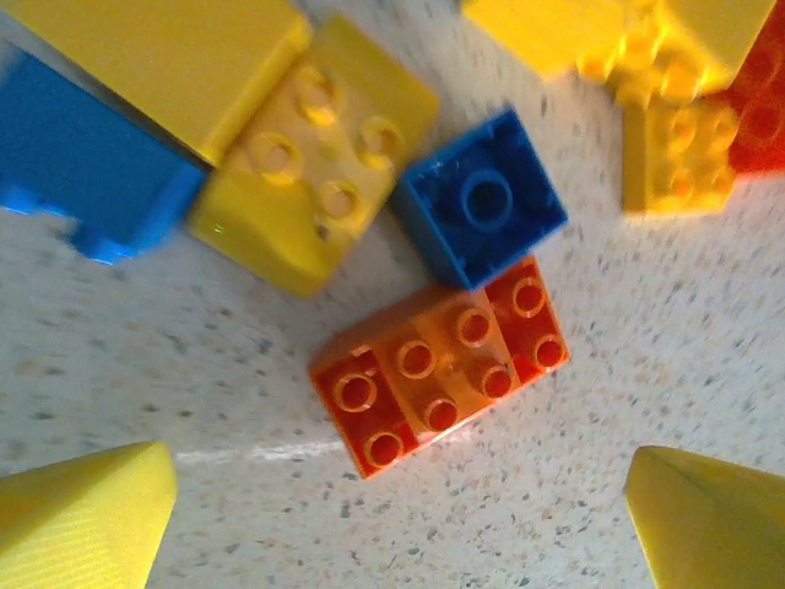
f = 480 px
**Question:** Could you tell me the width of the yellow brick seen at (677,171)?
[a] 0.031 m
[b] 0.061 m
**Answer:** [a]

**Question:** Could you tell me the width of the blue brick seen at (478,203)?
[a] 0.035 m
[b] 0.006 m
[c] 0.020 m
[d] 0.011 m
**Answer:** [a]

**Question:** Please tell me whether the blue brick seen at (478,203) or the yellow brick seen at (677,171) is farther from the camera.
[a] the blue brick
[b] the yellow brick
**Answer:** [b]

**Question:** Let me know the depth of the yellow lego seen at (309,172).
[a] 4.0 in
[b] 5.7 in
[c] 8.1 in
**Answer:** [a]

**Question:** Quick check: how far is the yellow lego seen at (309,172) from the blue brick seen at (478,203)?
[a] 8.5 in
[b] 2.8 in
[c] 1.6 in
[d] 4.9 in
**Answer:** [c]

